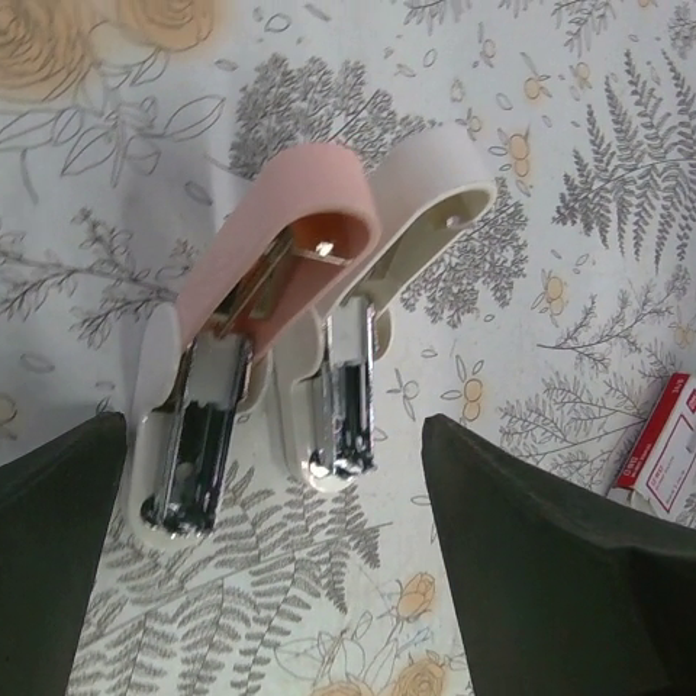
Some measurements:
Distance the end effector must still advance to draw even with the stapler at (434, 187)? 0.6 inches
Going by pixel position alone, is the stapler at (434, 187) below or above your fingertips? above
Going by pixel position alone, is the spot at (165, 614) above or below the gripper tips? below
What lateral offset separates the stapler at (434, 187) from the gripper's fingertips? 1.3 inches right
